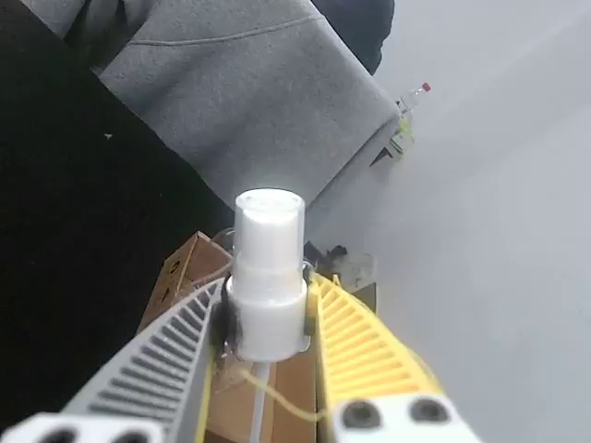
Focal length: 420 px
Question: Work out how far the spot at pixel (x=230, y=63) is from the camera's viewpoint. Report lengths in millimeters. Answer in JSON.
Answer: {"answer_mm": 606}

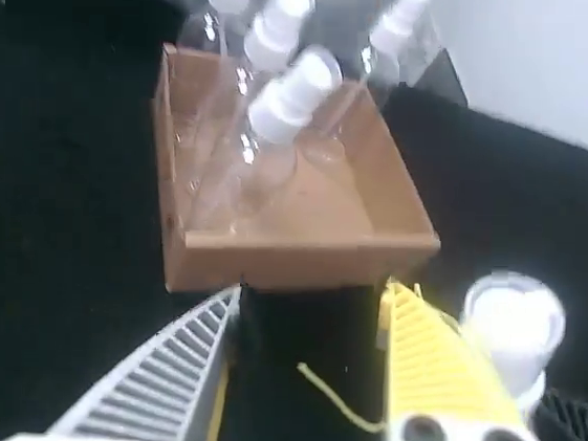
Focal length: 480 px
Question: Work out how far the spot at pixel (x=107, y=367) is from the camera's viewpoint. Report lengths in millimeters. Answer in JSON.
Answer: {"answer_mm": 229}

